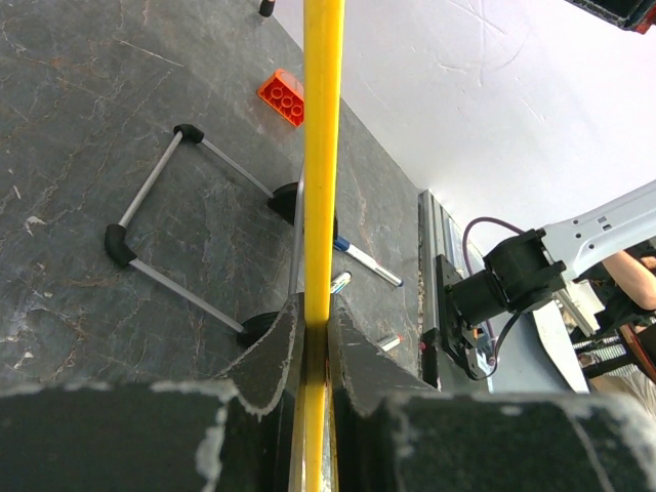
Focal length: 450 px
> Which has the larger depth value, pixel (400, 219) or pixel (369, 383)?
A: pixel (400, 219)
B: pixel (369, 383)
A
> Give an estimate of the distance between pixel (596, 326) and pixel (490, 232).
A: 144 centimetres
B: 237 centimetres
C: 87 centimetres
C
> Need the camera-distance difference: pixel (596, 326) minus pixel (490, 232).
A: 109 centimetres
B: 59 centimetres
B
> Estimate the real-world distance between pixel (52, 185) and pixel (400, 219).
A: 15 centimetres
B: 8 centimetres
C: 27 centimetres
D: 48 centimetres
D
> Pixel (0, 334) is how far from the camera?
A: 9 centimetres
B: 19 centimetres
B
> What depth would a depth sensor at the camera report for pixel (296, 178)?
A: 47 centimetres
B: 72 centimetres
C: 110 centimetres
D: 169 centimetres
A
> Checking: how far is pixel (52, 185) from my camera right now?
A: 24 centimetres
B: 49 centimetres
A
